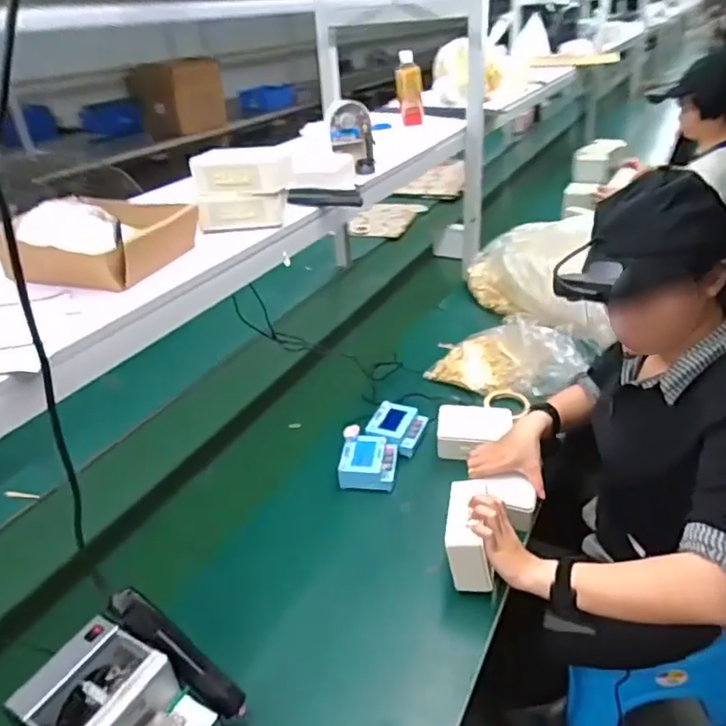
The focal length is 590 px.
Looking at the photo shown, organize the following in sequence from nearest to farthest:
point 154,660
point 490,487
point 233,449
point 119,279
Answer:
point 154,660
point 119,279
point 490,487
point 233,449

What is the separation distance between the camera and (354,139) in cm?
121.0

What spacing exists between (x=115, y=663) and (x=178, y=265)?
512mm

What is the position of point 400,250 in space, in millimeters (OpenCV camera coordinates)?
(132, -397, 2080)

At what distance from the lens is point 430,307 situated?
1.642 meters

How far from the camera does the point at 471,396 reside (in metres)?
1.277

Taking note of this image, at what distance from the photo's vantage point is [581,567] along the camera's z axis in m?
0.780

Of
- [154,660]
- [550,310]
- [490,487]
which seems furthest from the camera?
[550,310]

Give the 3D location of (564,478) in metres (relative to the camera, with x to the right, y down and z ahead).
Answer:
(0.412, 0.236, 1.201)

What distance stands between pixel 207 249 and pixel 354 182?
0.399 meters

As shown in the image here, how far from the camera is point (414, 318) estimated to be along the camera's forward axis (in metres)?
1.584

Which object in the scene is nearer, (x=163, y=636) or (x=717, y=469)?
(x=163, y=636)

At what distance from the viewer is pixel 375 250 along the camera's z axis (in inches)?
81.34

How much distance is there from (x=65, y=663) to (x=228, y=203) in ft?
2.177

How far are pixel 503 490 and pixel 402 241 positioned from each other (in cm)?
135.0

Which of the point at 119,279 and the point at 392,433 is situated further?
the point at 392,433

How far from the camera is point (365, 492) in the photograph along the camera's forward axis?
1.039 meters

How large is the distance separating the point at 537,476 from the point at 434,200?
1.832 meters

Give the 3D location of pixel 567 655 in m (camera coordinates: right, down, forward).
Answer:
(0.374, 0.533, 1.070)

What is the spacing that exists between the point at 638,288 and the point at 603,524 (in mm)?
514

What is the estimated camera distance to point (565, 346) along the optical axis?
3.802 ft

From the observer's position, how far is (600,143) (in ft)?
8.381

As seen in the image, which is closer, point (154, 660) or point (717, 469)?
point (154, 660)
